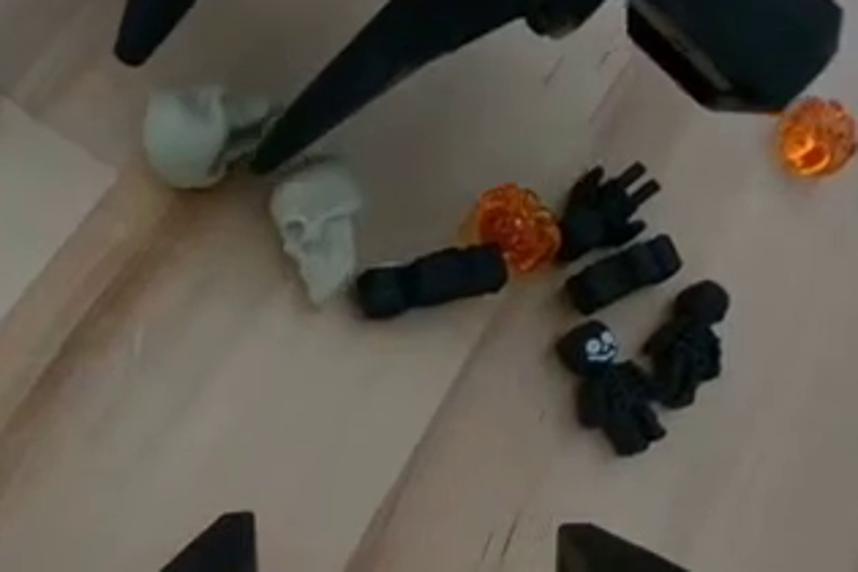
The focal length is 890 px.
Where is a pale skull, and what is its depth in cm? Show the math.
Location: (320, 197)
Edge pixels: (298, 172), (351, 277)
Size in the image = sqrt((351 - 298)**2 + (277 - 172)**2) = 118 px
Real size ~ 2.6 cm
Depth = focal length * real size / size in the image = 890 * 2.6 / 118 = 19.6 cm
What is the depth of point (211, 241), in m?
0.21
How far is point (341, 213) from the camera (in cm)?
19.9
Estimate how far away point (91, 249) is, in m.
0.20
